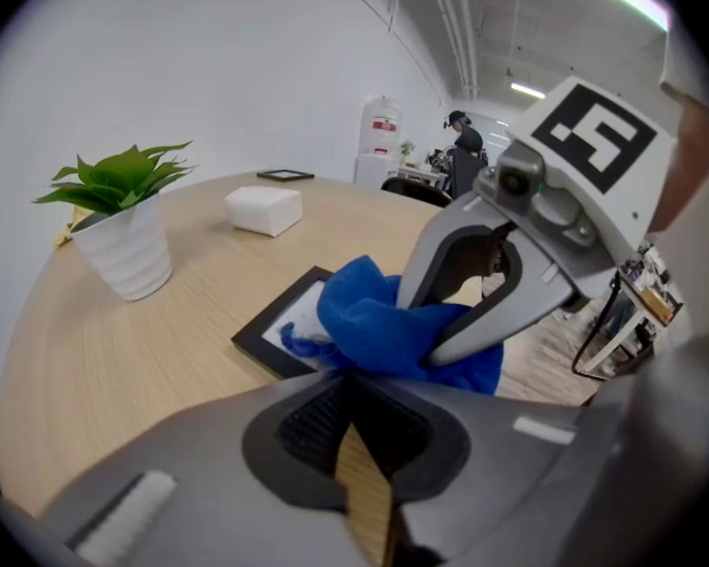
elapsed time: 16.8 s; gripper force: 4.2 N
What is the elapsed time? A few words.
16.8 s
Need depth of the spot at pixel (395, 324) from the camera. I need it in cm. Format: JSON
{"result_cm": 9.3}
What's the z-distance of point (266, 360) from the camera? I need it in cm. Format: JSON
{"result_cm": 11.5}
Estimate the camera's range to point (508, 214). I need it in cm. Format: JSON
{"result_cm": 9.5}
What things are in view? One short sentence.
There is a table, a potted plant, a white box, black frames, a blue cloth, a water dispenser, a person and grippers.
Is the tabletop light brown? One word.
Yes
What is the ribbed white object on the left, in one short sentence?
It is a plant pot.
